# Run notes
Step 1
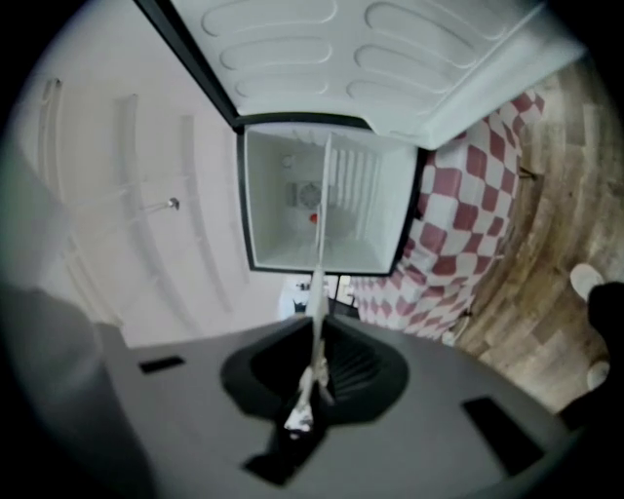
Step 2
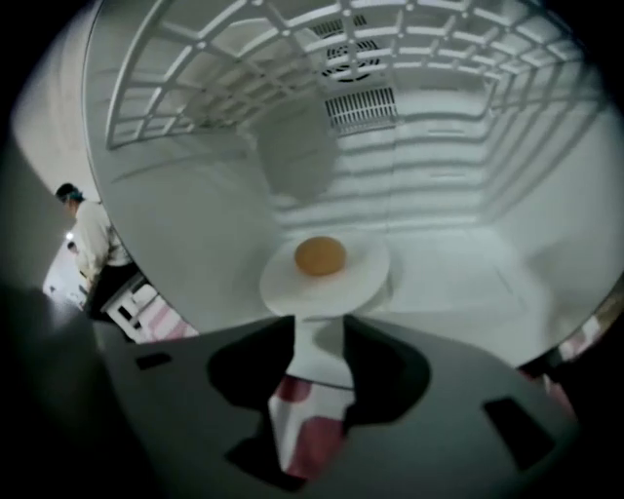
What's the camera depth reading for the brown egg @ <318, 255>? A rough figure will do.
about 15 centimeters
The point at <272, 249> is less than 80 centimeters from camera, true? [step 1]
yep
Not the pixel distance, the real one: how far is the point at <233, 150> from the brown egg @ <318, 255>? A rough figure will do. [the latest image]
about 18 centimeters
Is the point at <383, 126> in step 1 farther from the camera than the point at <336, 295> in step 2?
yep
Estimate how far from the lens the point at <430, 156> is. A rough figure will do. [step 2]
about 14 centimeters
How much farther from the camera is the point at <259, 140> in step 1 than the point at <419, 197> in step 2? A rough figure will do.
14 centimeters
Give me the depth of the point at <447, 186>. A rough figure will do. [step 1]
about 25 centimeters
